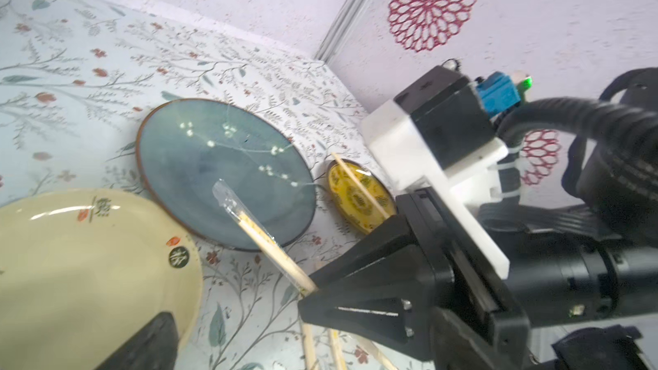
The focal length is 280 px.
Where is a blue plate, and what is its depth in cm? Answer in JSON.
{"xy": [203, 141], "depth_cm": 32.0}
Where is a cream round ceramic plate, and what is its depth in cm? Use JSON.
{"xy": [65, 269], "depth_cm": 18.7}
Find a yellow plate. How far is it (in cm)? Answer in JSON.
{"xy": [350, 201], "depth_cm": 43.0}
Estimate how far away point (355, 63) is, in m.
0.859
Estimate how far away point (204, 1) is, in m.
0.543
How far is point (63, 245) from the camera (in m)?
0.194
